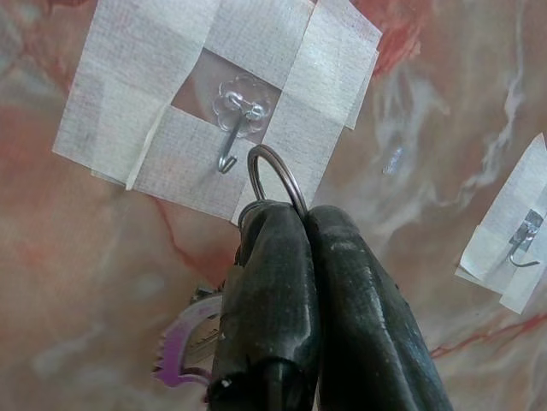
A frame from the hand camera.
How far does the camera sit from pixel (38, 98)?
A: 2.3 inches B: 4.3 inches C: 7.9 inches
-> B
I'm trying to tell which is farther from the camera, pixel (286, 229) or pixel (438, 74).
A: pixel (286, 229) B: pixel (438, 74)
-> B
From where the camera sits, does pixel (491, 393) lie nearer than pixel (75, 81)?
A: Yes B: No
-> B
Camera distance of pixel (347, 22)?
A: 5.5 inches B: 11.4 inches
-> A
How much is the distance from pixel (491, 393) to pixel (75, 81)?
A: 10.0 inches B: 14.8 inches
-> B
What is the depth value of pixel (220, 128)?
A: 5.2 inches B: 2.6 inches C: 21.6 inches D: 10.6 inches
-> A
